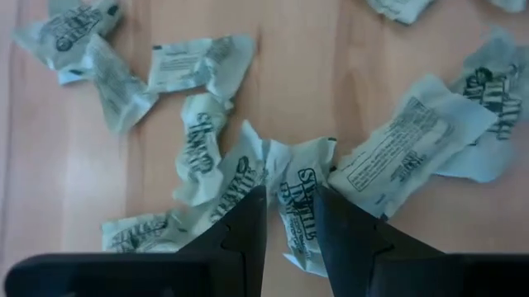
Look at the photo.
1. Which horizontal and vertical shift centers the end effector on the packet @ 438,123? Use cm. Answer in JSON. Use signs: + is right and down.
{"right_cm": 5.1, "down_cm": -3.2}
